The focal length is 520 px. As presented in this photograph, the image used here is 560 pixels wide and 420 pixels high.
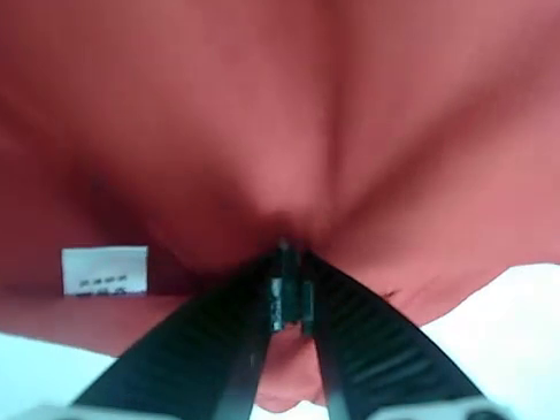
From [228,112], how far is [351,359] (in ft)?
0.207

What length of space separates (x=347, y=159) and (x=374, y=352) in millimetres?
50

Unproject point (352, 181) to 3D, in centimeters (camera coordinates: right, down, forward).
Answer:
(1.8, -0.7, 13.1)

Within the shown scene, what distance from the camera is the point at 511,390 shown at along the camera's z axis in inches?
6.23

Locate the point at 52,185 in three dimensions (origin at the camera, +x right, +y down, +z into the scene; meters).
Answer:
(-0.058, -0.006, 0.138)

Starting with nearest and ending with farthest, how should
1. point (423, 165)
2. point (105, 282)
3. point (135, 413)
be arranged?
point (135, 413) < point (423, 165) < point (105, 282)

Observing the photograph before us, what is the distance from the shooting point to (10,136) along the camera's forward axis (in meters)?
0.131

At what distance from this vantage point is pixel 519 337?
0.146m

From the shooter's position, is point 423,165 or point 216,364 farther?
point 423,165

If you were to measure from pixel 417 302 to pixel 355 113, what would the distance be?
2.19 inches

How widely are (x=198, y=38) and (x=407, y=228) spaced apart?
0.222ft

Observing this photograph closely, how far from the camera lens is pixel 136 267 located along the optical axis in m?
0.148

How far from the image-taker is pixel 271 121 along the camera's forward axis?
0.124 m

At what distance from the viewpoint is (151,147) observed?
13.0 cm

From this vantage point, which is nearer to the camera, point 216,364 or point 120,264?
point 216,364

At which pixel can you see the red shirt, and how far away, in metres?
[325,89], 0.120 metres

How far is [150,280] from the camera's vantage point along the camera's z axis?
0.150m

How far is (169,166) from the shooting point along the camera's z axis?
0.133 metres
